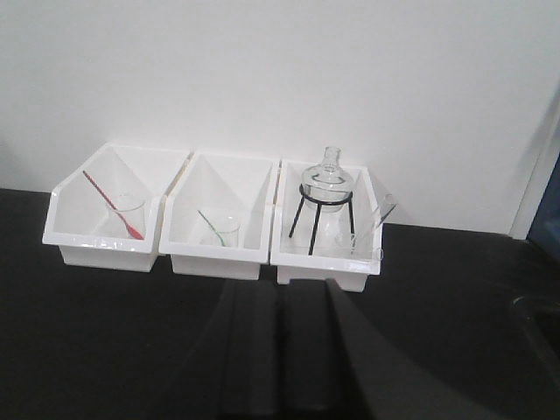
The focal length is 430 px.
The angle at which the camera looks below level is 30 deg.
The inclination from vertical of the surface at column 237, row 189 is 3 deg.
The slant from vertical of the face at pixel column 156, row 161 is 6 deg.
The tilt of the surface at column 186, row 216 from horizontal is 86 deg.
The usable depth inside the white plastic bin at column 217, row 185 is 108 mm.
